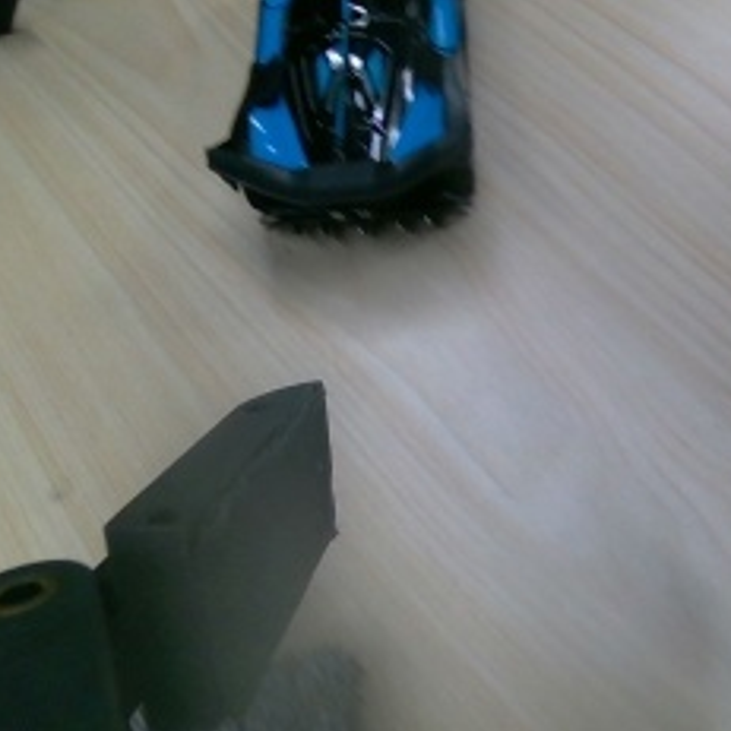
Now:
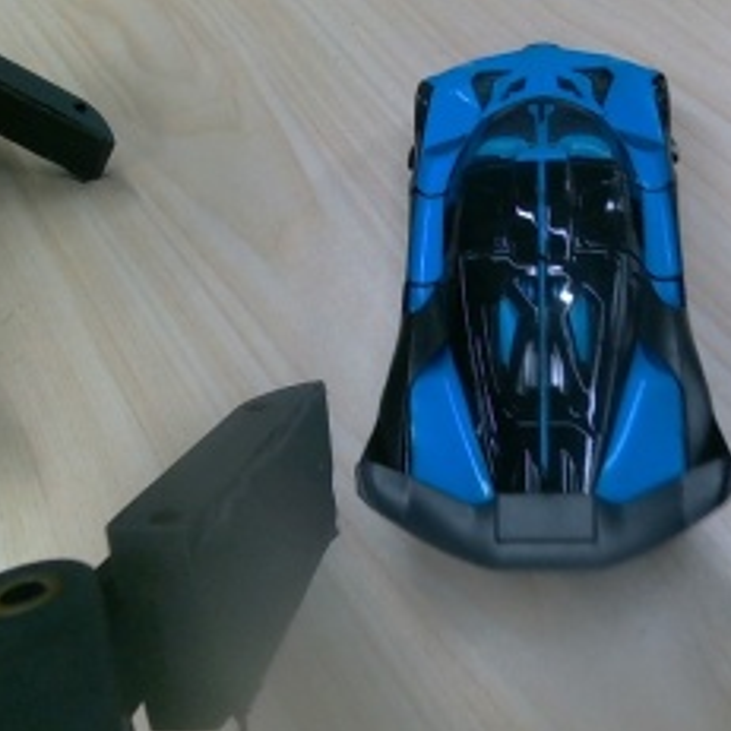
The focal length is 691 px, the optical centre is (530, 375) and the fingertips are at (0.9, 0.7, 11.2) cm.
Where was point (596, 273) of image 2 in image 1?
[386, 31]
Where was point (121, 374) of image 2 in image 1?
[37, 164]
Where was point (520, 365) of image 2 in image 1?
[329, 94]
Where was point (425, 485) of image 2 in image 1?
[259, 160]
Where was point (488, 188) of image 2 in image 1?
out of view
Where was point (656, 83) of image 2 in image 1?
out of view
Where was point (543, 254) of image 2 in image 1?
[348, 22]
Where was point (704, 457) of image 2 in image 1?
[455, 128]
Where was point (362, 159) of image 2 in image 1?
[229, 8]
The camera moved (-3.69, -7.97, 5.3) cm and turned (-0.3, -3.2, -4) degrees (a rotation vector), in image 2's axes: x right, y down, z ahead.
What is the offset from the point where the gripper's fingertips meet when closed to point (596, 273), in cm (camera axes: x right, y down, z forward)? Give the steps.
In image 1: (386, 31)
Lens distortion: small
With the camera's turn undone = (386, 31) rotated by (0.3, 3.2, 4) degrees = (450, 22)
Parallax in y = 22 - 273 = -251 px
Pixels from centre = 22 - 375 = -353 px
Depth = (focal length * move down - pixels from centre * move ahead) / parallax = (691 * (-7.97) - (-353) * 5.3) / (-251) = (-5507.27 - (-1870.9)) / (-251) = -3636.37 / (-251) = 14.5 cm
Right of the camera = (x - centre x) * depth / focal length = (596 - 530) * 14.5 / 691 = 1.4 cm
Down from the camera = (y - centre y) * depth / focal length = (273 - 375) * 14.5 / 691 = -2.1 cm
Offset = (right, down, depth) - fingertips = (1.4, -2.1, 14.5) - (0.9, 0.7, 11.2) = (0.5, -2.8, 3.3) cm
Is that point where the fingertips would close? no
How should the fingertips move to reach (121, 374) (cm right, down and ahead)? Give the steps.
In image 1: (37, 164)
Lens distortion: small
With the camera's turn undone = (37, 164) rotated by (0.3, 3.2, 4) degrees = (107, 136)
Parallax in y = 136 - 374 = -238 px
Pixels from centre = 136 - 375 = -239 px
Depth = (focal length * move down - pixels from centre * move ahead) / parallax = (691 * (-7.97) - (-239) * 5.3) / (-238) = (-5507.27 - (-1266.7)) / (-238) = -4240.57 / (-238) = 17.8 cm
Right of the camera = (x - centre x) * depth / focal length = (121 - 530) * 17.8 / 691 = -10.5 cm
Down from the camera = (y - centre y) * depth / focal length = (374 - 375) * 17.8 / 691 = 0.0 cm
Offset = (right, down, depth) - fingertips = (-10.5, 0.0, 17.8) - (0.9, 0.7, 11.2) = (-11.4, -0.7, 6.6) cm
Is that point where the fingertips would close? no
